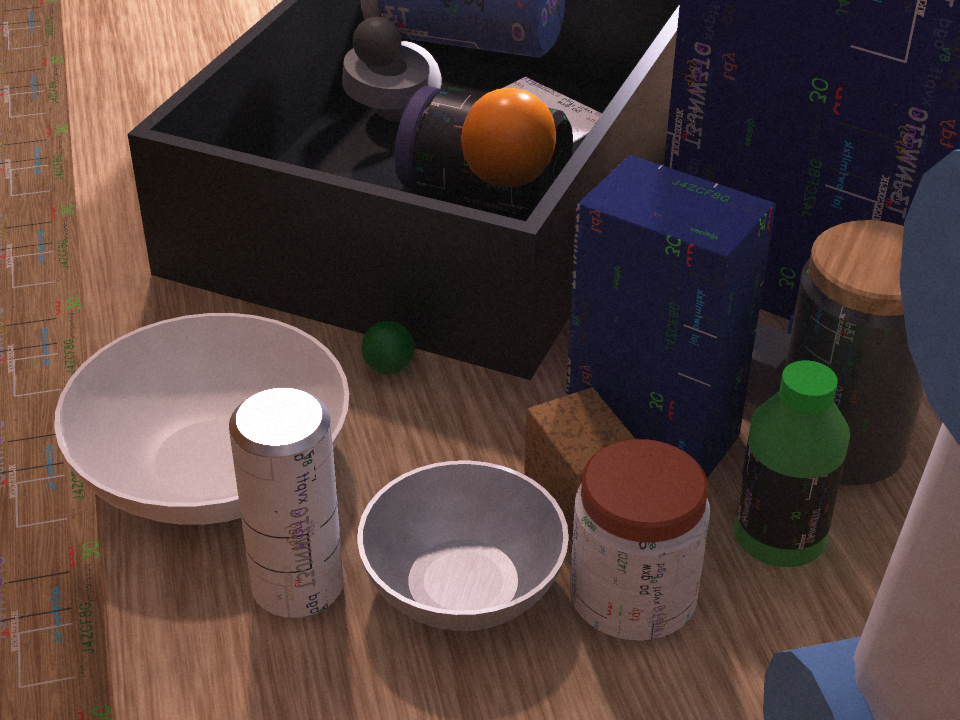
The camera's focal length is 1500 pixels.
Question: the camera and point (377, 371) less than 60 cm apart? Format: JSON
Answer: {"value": false}

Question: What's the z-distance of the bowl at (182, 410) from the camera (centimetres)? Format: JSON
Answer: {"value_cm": 97.7}

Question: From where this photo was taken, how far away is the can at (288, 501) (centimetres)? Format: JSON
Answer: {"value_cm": 78.5}

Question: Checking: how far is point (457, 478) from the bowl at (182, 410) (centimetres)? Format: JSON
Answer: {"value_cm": 20.4}

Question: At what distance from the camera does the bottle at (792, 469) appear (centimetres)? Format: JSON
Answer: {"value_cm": 83.2}

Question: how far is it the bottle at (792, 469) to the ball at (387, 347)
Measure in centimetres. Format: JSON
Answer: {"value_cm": 29.2}

